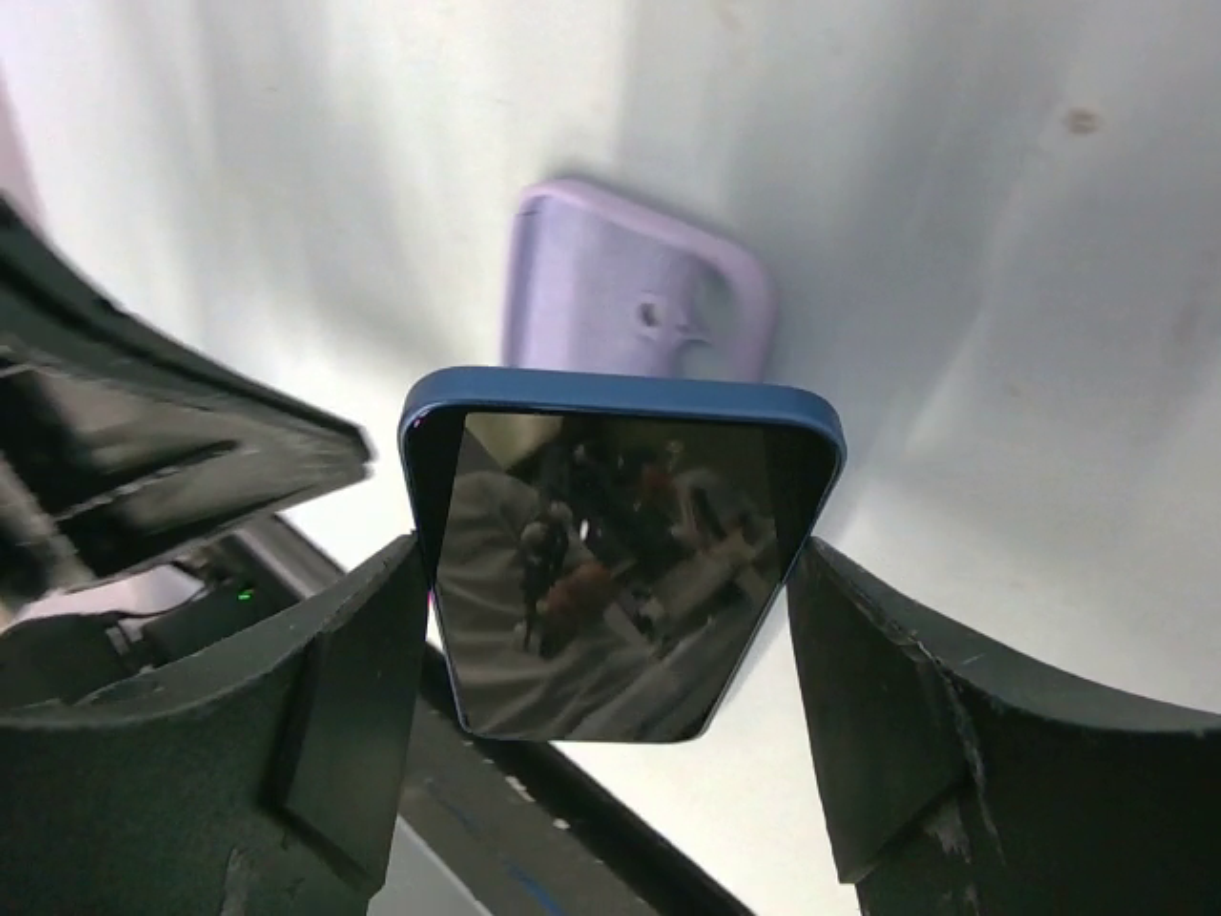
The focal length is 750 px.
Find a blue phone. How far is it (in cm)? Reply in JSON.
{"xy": [613, 523], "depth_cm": 13.3}
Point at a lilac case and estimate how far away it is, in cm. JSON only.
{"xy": [613, 275], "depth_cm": 19.6}
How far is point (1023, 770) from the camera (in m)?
0.062
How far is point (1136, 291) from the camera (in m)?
0.123
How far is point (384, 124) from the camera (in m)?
0.236
